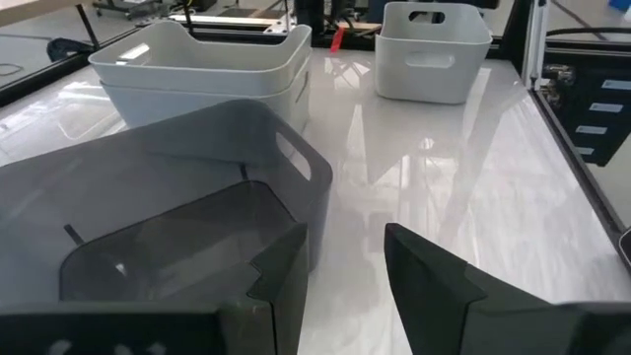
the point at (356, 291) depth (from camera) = 22.8 cm
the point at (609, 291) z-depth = 22.3 cm
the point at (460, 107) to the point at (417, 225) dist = 22.3 cm
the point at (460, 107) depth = 41.8 cm
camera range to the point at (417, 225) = 27.2 cm
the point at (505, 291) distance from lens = 6.1 cm
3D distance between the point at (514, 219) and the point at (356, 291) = 15.6 cm
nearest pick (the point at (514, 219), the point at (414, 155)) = the point at (514, 219)
